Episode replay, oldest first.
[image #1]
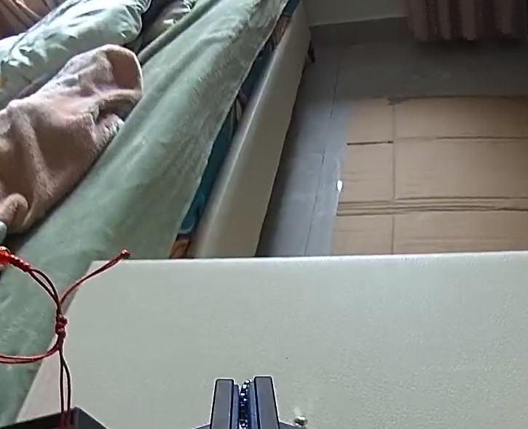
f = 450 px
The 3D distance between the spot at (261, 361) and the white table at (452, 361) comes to 11.7 centimeters.
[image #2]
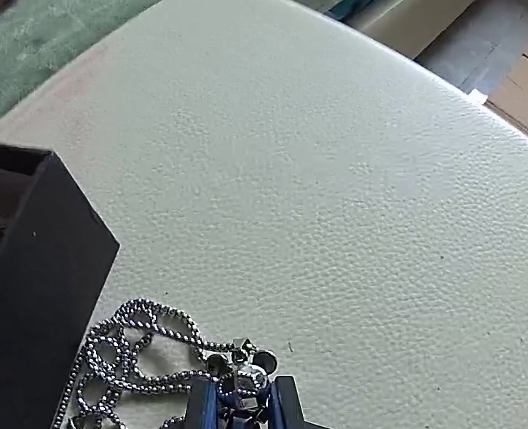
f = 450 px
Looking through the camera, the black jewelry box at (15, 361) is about 10.3 centimeters away.
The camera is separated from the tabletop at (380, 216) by 15.9 centimeters.
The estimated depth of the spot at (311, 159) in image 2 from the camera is 17.2 centimeters.
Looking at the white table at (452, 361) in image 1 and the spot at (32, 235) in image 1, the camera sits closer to the white table at (452, 361) in image 1.
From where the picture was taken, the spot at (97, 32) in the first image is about 75.4 centimeters away.
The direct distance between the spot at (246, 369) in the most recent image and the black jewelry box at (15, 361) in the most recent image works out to 6.4 centimeters.
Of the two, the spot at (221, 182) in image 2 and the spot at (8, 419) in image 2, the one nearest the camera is the spot at (8, 419) in image 2.
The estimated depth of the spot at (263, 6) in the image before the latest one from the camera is 100.5 centimeters.
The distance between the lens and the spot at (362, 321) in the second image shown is 14.0 centimeters.
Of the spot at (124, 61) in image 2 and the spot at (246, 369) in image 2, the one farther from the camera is the spot at (124, 61) in image 2.
